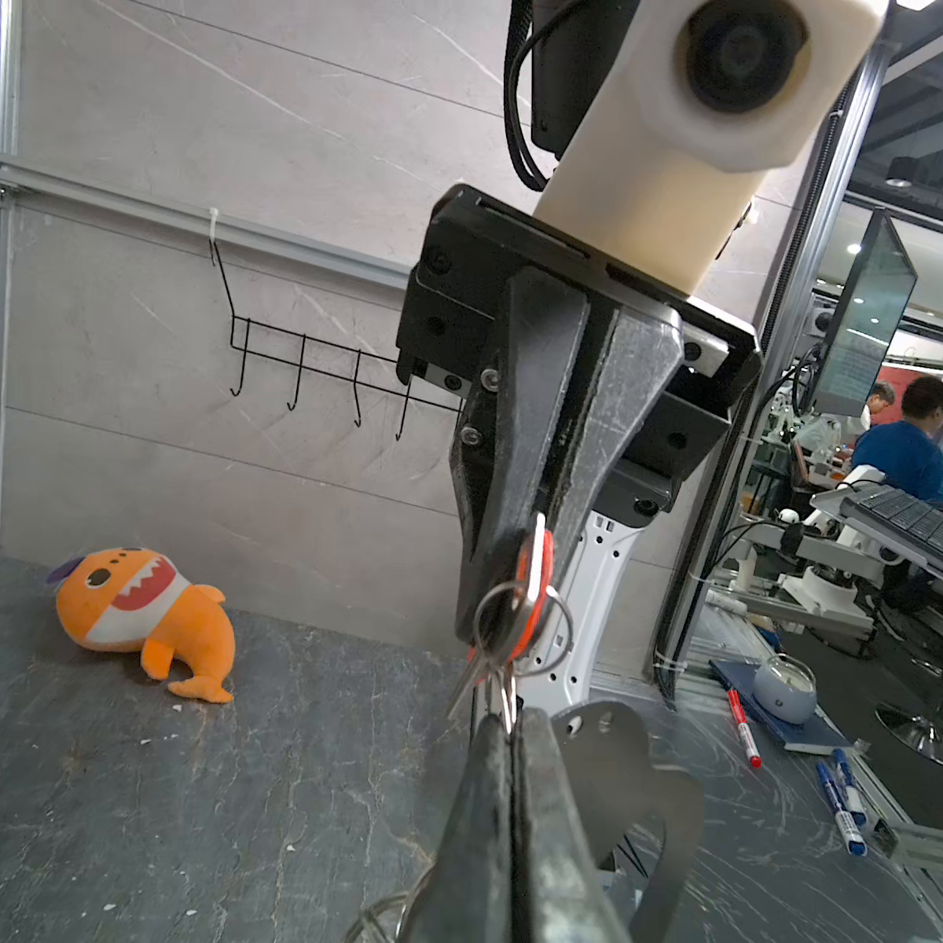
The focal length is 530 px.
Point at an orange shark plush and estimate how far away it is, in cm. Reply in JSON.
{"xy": [125, 603], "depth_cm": 58.3}
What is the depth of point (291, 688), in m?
0.63
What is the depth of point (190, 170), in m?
0.68
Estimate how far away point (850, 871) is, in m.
0.59
